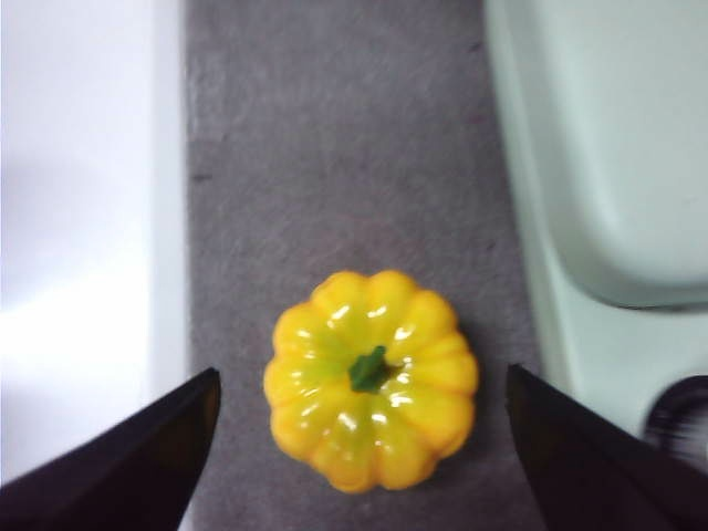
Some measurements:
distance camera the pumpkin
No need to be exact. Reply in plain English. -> The scene depth at the pumpkin is 0.16 meters.
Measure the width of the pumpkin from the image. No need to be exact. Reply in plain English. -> For the pumpkin, the width is 0.07 meters.
